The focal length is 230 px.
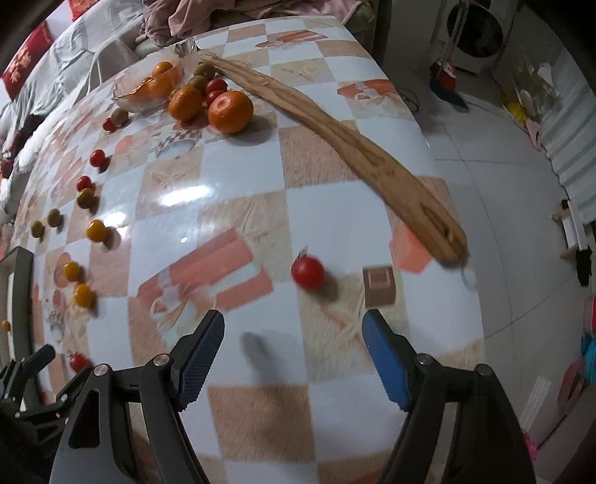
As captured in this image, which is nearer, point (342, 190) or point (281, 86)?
point (342, 190)

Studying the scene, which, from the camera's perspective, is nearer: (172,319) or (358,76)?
(172,319)

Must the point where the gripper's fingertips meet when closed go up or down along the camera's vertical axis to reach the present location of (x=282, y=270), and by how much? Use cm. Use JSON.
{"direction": "up", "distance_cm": 2.7}

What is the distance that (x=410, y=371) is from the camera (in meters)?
0.07

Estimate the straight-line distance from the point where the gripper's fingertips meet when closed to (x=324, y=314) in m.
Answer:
0.02

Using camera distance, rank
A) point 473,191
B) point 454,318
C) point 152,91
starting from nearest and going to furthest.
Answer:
1. point 454,318
2. point 152,91
3. point 473,191

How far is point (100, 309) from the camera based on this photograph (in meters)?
0.14

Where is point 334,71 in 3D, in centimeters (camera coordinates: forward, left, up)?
(19.0, -4.6, 20.2)

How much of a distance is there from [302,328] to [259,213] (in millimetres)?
81

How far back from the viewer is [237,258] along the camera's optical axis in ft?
0.48

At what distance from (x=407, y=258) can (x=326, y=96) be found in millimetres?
165

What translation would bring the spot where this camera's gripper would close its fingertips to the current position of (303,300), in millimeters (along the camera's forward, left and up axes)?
(7, -6, 9)

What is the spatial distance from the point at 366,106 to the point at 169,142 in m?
0.19

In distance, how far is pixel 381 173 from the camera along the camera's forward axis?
5.54 inches

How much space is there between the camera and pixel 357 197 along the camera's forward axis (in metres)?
0.15

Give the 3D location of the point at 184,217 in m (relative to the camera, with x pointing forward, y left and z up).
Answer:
(0.159, 0.082, 0.028)

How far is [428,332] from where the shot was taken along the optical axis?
0.12 meters

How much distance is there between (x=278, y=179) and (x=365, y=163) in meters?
0.06

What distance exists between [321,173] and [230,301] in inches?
4.27

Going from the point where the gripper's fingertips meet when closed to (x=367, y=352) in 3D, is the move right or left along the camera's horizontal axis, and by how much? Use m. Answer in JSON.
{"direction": "right", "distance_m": 0.044}

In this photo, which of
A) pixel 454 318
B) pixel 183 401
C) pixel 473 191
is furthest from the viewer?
pixel 473 191

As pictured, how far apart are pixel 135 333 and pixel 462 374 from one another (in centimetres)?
20.2

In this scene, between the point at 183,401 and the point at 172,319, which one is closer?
the point at 183,401

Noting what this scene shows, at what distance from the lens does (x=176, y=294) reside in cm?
14.4

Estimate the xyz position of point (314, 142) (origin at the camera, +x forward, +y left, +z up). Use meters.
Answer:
(0.166, -0.018, 0.088)

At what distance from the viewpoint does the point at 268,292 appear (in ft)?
0.46

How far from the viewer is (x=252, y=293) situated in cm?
14.0
